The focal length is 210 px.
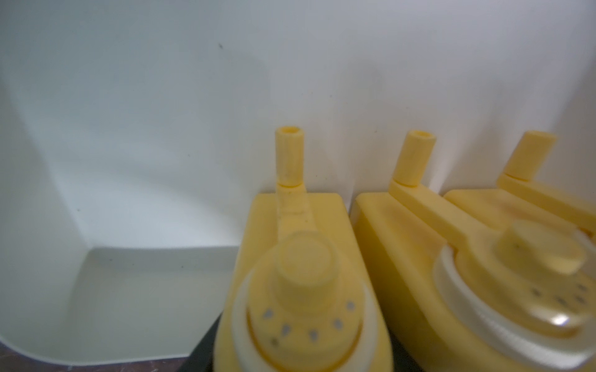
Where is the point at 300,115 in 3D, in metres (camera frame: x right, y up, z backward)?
(0.001, 0.030, -0.096)

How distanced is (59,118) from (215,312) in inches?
4.38

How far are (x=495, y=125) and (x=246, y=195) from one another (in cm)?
13.5

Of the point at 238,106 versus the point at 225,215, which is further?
the point at 225,215

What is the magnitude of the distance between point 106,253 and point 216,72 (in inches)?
4.56

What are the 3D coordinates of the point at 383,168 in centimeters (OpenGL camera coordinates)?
(4.6, 0.9, -11.3)

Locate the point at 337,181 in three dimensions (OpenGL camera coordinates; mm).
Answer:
(22, 2, -114)

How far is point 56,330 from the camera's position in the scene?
0.322 feet

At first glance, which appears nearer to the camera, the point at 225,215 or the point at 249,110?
the point at 249,110

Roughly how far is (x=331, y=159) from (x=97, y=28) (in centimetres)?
10.3

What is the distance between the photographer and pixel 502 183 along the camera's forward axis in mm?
103

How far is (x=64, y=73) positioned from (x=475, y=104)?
177 millimetres

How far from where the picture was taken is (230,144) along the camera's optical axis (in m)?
0.10

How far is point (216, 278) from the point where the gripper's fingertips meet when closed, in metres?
0.06

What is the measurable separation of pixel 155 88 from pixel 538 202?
0.17 meters

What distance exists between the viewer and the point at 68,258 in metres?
0.11

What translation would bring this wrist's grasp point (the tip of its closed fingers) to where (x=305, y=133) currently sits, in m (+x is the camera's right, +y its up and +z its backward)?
(0.004, 0.074, -0.004)

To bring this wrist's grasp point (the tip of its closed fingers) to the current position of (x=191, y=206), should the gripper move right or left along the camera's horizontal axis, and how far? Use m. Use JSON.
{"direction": "left", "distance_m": 0.057}

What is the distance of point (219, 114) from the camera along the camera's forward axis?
92 mm

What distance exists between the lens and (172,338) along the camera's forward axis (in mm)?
107

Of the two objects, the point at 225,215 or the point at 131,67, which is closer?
the point at 131,67

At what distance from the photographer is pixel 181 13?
7.5cm

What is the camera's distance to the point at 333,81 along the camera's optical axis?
91mm

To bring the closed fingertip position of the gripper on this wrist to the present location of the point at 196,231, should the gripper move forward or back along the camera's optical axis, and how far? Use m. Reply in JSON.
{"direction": "forward", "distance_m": 0.024}

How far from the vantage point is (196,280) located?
12.8cm
